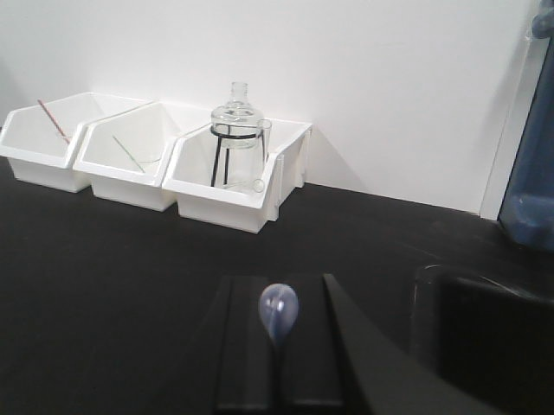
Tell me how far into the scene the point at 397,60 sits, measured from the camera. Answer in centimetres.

I'd say 65.4 centimetres.

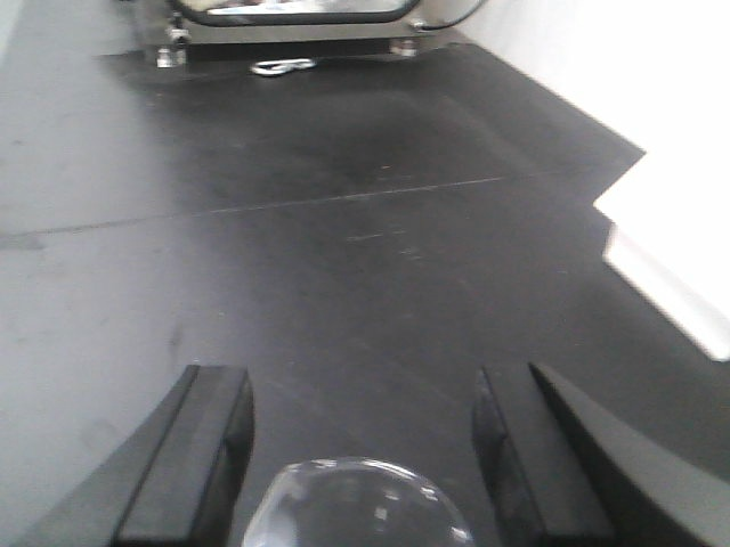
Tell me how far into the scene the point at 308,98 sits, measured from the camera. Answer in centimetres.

I'd say 73.2 centimetres.

